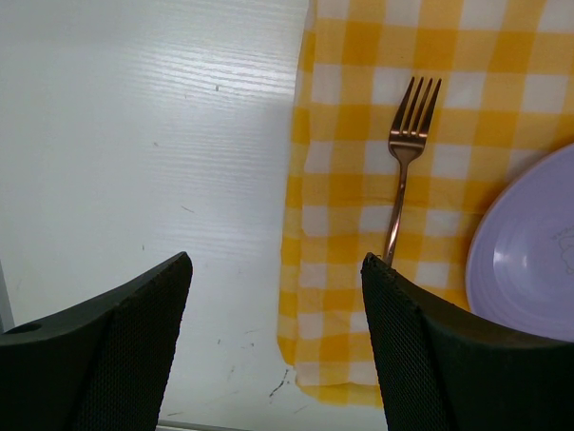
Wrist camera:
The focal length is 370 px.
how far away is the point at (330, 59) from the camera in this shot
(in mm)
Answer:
237 millimetres
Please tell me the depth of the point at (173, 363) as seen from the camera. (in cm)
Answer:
36.5 centimetres
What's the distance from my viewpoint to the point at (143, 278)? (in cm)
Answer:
11.6 centimetres
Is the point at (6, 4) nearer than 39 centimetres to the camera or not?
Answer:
Yes
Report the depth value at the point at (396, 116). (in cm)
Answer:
26.1 centimetres
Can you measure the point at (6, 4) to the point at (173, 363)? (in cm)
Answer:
32.2 centimetres
